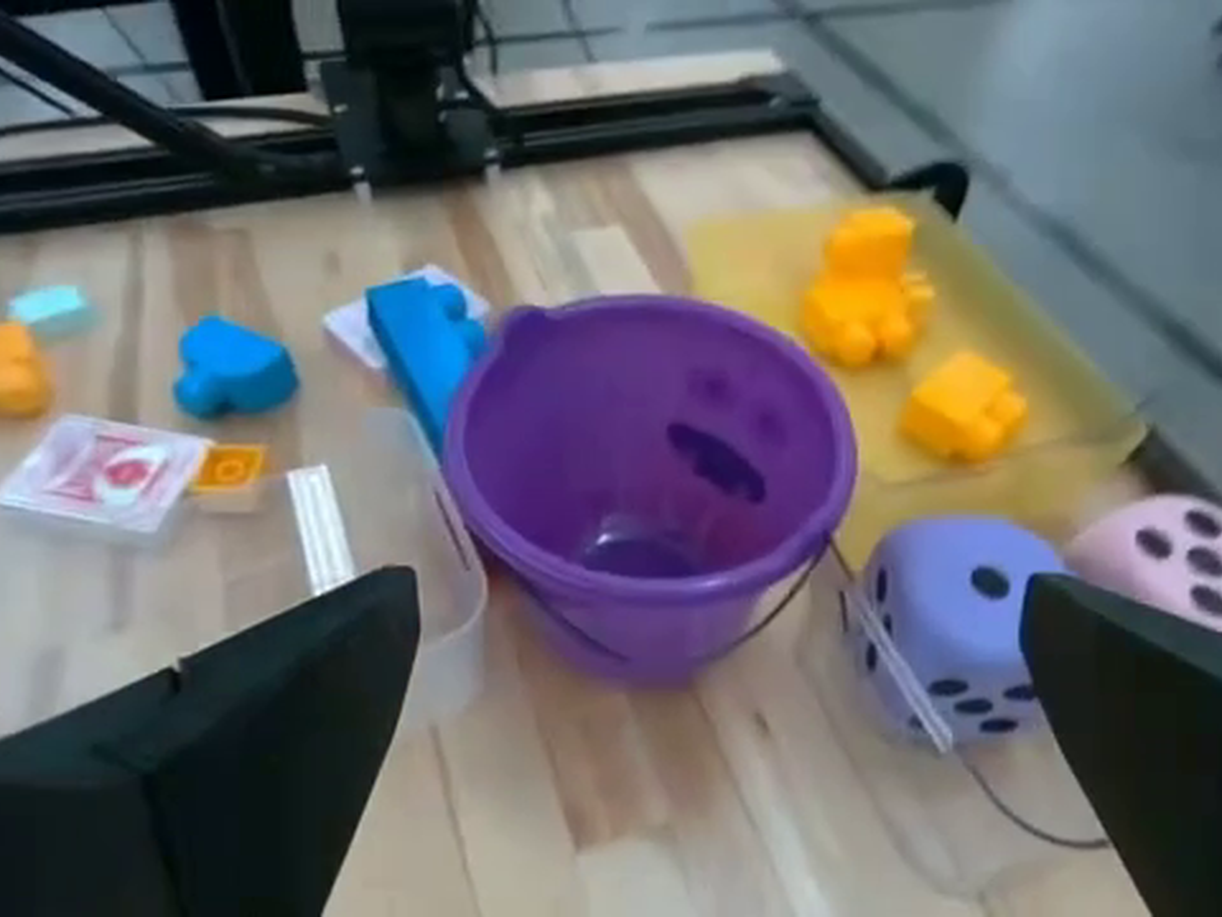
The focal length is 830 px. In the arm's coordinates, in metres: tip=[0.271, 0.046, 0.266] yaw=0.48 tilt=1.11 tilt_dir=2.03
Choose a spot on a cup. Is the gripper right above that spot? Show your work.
Cup: at (647, 485)
Spot straight below the gripper: below the image
Gap right in the image ≈ 0.002 m
Gap up in the image ≈ 0.239 m
Image right, in the arm's axes = (cos(yaw), sin(yaw)) = (cos(0.48), sin(0.48)) = (0.887, 0.462)
Image up, in the arm's axes = (-sin(yaw), cos(yaw)) = (-0.462, 0.887)
Move = gap right · image right + gap up · image up = 0.002 · (0.887, 0.462) + 0.239 · (-0.462, 0.887) = (-0.109, 0.213) m
New position = tip + move = (0.271, 0.046) + (-0.109, 0.213) = (0.162, 0.259) m
Length of the move = √((-0.109)² + 0.213²) = 0.239 m
Lined up (within 0.02 m)? 0.239 ≥ 0.02, so no
